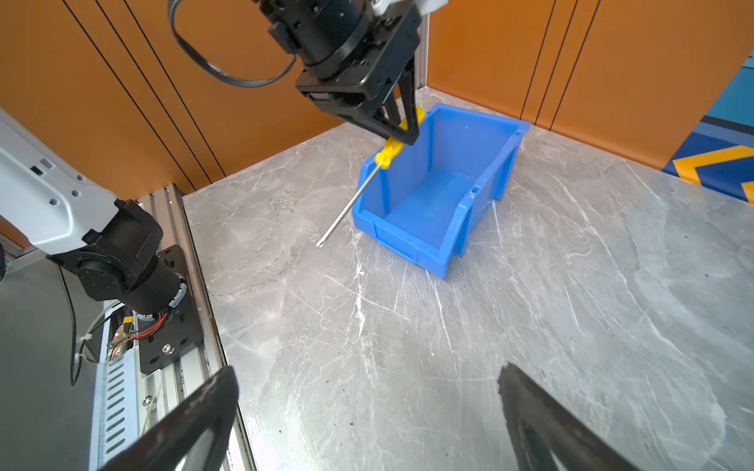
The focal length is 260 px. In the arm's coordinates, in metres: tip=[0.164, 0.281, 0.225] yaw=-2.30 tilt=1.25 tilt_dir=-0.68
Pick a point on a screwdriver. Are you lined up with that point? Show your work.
Screwdriver: at (394, 146)
Where the gripper would land if lowered straight down: (394, 457)
Error right in the picture ≈ 0.024 m
Error up in the picture ≈ 0.215 m
Picture right, in the arm's axes = (cos(yaw), sin(yaw)) = (cos(-2.30), sin(-2.30)) = (-0.666, -0.746)
Picture up, in the arm's axes = (-sin(yaw), cos(yaw)) = (0.746, -0.666)
Move = error right · picture right + error up · picture up = 0.024 · (-0.666, -0.746) + 0.215 · (0.746, -0.666) = (0.144, -0.161) m
Goal = tip + move = (0.164, 0.281) + (0.144, -0.161) = (0.308, 0.120) m
Length of the move = √(0.144² + (-0.161)²) = 0.216 m
Lined up (within 0.02 m)? 0.216 ≥ 0.02, so no
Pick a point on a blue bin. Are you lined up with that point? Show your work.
Blue bin: at (420, 210)
Where the gripper would land if lowered straight down: (394, 457)
Error right in the picture ≈ 0.068 m
Error up in the picture ≈ 0.311 m
Picture right, in the arm's axes = (cos(yaw), sin(yaw)) = (cos(-2.30), sin(-2.30)) = (-0.666, -0.746)
Picture up, in the arm's axes = (-sin(yaw), cos(yaw)) = (0.746, -0.666)
Move = error right · picture right + error up · picture up = 0.068 · (-0.666, -0.746) + 0.311 · (0.746, -0.666) = (0.187, -0.258) m
Goal = tip + move = (0.164, 0.281) + (0.187, -0.258) = (0.351, 0.023) m
Length of the move = √(0.187² + (-0.258)²) = 0.319 m
Lined up (within 0.02 m)? 0.319 ≥ 0.02, so no
